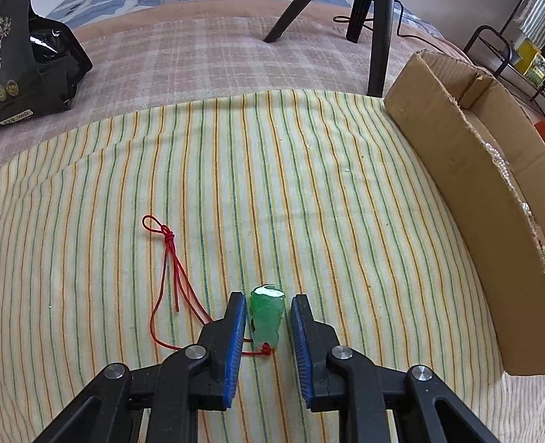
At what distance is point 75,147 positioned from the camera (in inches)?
5.61

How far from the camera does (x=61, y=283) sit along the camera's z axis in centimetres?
10.8

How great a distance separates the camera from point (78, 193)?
5.13 inches

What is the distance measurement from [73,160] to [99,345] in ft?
0.39

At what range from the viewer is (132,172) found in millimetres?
141

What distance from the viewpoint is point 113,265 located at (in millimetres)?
119

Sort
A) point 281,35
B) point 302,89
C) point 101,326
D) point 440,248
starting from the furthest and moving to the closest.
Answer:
1. point 281,35
2. point 302,89
3. point 440,248
4. point 101,326

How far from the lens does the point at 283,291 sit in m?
0.13

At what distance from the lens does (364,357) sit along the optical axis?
0.07m

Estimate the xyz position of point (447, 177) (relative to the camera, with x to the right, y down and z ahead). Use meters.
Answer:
(0.125, -0.032, 0.158)

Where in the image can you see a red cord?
(169,238)

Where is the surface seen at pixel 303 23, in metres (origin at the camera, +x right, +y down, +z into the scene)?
(0.040, -0.248, 0.265)

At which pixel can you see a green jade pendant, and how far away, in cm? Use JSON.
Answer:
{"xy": [266, 318], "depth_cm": 11.8}

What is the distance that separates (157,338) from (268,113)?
0.16 metres

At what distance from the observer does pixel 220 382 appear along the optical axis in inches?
2.57

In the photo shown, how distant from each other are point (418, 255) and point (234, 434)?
0.14 m

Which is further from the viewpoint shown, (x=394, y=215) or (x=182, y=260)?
(x=394, y=215)

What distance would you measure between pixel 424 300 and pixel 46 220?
236 millimetres

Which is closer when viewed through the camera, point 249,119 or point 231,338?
point 231,338
